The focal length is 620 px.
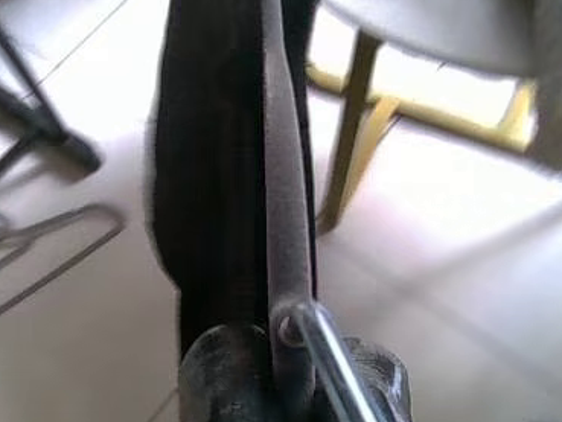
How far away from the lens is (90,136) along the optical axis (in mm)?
961

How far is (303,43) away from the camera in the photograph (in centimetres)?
14.7

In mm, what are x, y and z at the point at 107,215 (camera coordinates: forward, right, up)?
(898, -260, -8)

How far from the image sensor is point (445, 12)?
0.523 metres

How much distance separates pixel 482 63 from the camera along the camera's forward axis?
50.2cm

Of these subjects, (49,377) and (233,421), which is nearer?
(233,421)

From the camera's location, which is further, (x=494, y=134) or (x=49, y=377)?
(x=494, y=134)

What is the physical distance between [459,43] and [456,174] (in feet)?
1.509

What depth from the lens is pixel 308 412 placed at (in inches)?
2.85

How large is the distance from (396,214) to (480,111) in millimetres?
210

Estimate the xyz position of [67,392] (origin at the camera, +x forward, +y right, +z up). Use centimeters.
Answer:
(79.2, -29.0, -24.6)

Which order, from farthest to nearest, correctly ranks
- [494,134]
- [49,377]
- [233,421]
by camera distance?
[494,134]
[49,377]
[233,421]

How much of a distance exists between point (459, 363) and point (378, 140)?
35.3 cm

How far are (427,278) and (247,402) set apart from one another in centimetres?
83.6

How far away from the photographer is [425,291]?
866 mm

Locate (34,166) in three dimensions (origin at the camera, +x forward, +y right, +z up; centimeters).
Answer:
(94.0, -38.8, 6.8)

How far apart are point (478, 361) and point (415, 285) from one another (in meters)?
0.132

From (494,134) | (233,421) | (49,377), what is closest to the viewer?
(233,421)

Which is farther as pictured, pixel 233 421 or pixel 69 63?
pixel 69 63

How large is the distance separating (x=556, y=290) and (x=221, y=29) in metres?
0.826

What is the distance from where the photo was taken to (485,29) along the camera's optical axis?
51.8 centimetres

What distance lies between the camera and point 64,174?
3.056 ft

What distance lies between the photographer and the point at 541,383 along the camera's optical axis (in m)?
0.796
